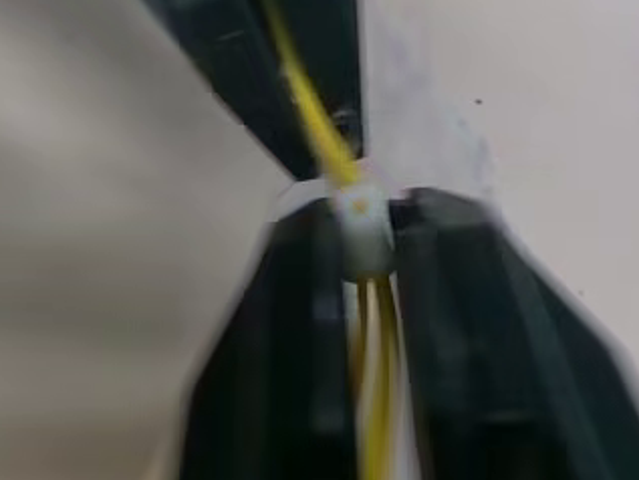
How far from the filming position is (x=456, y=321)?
0.242ft

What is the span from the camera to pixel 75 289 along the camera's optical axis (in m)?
0.173

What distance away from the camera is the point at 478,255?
0.080 meters

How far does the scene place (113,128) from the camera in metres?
0.188

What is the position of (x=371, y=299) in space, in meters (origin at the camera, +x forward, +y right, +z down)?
(0.090, 0.006, 0.006)

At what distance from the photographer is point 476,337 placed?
0.072 metres

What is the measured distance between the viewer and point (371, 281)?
0.090 m

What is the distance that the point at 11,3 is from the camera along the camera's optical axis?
0.572 feet

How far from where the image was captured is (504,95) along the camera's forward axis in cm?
32.1

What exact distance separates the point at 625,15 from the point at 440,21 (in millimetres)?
205

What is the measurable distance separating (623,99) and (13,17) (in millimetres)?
335

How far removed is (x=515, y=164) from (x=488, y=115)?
22 millimetres

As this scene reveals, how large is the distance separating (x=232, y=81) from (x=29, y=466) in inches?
3.85

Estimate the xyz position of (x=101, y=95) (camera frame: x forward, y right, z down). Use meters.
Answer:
(0.187, -0.052, -0.035)

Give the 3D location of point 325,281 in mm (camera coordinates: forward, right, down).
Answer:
(79, 1, 4)

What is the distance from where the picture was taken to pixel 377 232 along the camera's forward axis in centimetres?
9.1
